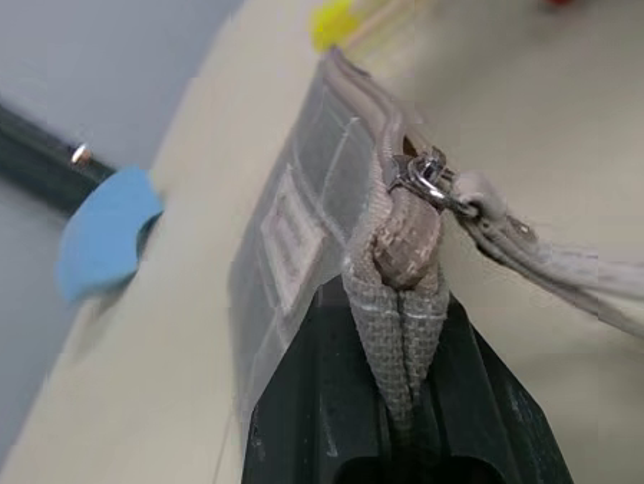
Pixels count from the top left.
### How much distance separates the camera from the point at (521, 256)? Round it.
~9cm.

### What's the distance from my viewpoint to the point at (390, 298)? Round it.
~7cm.

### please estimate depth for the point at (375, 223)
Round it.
~7cm.

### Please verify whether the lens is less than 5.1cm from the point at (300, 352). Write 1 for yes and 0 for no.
0

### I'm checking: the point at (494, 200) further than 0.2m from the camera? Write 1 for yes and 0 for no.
0

